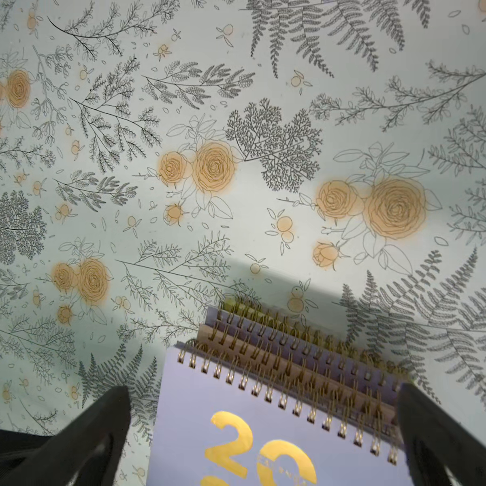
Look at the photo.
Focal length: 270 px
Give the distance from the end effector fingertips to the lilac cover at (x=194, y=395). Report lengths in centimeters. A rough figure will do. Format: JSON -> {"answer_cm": 10}
